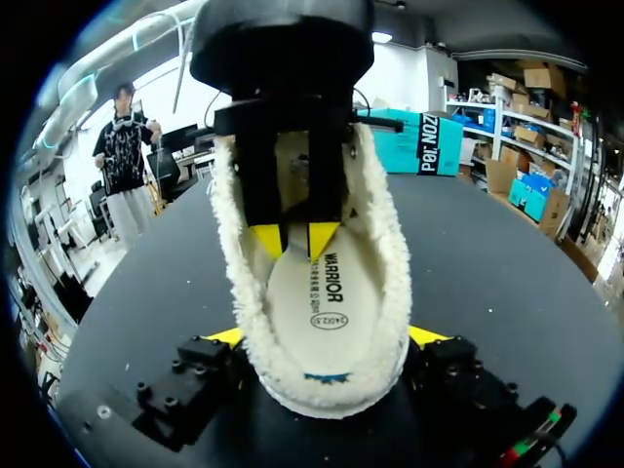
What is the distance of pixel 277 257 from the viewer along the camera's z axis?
0.457 feet

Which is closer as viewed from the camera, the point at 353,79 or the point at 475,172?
the point at 353,79

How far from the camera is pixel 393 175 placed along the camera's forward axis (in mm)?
398

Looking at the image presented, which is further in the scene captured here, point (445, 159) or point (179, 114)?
point (179, 114)

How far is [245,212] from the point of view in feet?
0.401

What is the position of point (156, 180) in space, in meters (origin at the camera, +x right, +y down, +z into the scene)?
(-1.886, -0.761, 1.597)

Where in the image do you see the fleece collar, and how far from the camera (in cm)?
[390,283], 8.2 cm

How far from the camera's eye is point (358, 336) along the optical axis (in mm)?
78

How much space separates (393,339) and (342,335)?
2.1cm

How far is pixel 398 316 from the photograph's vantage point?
0.072 m

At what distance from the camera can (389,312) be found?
74 millimetres

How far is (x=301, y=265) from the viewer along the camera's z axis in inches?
5.04

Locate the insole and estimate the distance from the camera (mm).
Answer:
(327, 297), 101 mm

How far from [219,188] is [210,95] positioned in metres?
3.424

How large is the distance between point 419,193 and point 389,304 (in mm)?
291

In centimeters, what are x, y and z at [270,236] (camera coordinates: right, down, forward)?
(-3.7, -0.9, 13.5)

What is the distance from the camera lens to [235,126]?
0.088 meters

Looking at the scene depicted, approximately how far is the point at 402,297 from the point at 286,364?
0.168 feet

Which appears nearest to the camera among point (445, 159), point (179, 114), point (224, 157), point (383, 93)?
point (224, 157)
